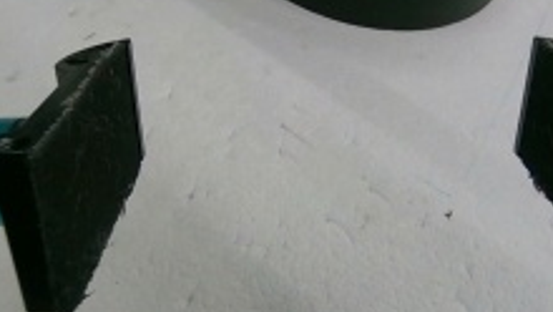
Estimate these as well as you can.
- What is the Euclidean distance between the spot at pixel (290, 71) and the spot at pixel (300, 94), in cm? Tell me briefly.
- ~1.2 cm
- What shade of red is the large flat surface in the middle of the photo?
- It's white, not red.
- Looking at this photo, would you say the spot at pixel (290, 71) is nearer to the camera than the point seen at (320, 217)?
- No.
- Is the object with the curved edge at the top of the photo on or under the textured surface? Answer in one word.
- On
- i need the depth for the spot at pixel (300, 94)
I need it in cm. Tell me briefly.
- 20.7 cm, roughly.
- The spot at pixel (189, 300) to the point seen at (320, 217), how far, in cm? Answer in a sentence.
- I get 4.8 cm.
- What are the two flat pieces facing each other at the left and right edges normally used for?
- They are used to grip and hold objects.
